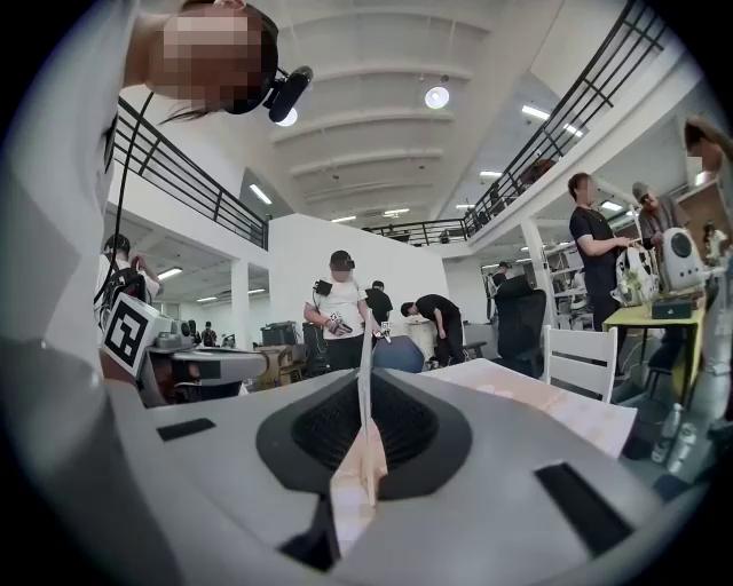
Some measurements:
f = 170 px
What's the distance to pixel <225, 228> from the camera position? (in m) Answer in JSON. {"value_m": 2.477}
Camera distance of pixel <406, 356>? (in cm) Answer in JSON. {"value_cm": 145.4}
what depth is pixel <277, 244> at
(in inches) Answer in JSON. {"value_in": 151.9}
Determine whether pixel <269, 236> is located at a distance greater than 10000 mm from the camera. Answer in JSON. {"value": false}
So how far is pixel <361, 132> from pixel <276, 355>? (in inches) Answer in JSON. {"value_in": 237.8}
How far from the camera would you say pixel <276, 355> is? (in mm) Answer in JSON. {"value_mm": 2484}
